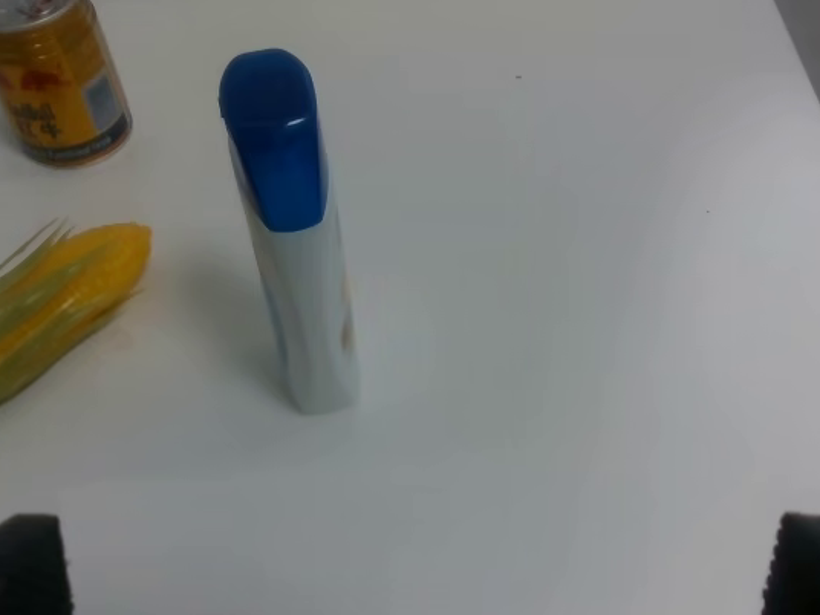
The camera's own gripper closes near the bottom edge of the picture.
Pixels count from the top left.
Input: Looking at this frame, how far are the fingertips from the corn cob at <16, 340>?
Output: approximately 351 mm
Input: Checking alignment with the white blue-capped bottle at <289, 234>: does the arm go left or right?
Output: left
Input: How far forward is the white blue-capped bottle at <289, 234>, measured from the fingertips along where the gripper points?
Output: approximately 220 mm
